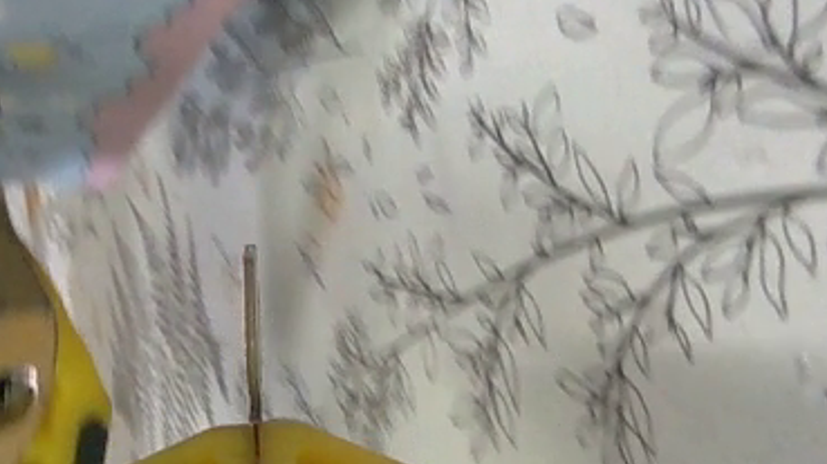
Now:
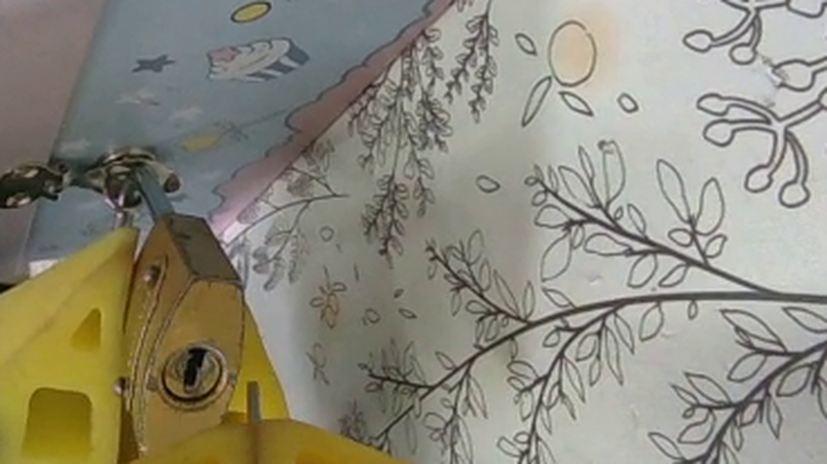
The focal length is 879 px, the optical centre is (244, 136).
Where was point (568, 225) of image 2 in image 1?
[710, 79]
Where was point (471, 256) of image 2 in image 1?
[539, 128]
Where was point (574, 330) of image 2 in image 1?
[705, 234]
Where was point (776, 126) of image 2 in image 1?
out of view
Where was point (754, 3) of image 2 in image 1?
out of view
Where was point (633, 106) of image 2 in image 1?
out of view
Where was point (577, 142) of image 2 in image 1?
out of view
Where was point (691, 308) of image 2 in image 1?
out of view
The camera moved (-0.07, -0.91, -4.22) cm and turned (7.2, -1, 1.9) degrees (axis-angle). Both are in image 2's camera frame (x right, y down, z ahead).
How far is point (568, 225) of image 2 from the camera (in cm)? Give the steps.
Same point in image 1: (710, 79)
Lens distortion: small
Corrected for the turn = (710, 79) rotated by (-7.2, 1, -1.9) degrees = (729, 174)
Disparity in x = 729 - 568 = 161 px
Pixels from centre = 729 - 244 = 485 px
Depth = (focal length * move right - pixels from centre * move ahead) / disparity = (879 * (-0.07) - 485 * (-4.22)) / 161 = (-61.53 - (-2046.7)) / 161 = 1985.17 / 161 = 12.3 cm
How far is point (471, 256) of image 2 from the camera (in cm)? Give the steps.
Same point in image 1: (539, 128)
Lens distortion: small
Corrected for the turn = (539, 128) rotated by (-7.2, 1, -1.9) degrees = (559, 229)
Disparity in x = 559 - 471 = 88 px
Pixels from centre = 559 - 244 = 315 px
Depth = (focal length * move right - pixels from centre * move ahead) / disparity = (879 * (-0.07) - 315 * (-4.22)) / 88 = (-61.53 - (-1329.3)) / 88 = 1267.77 / 88 = 14.4 cm
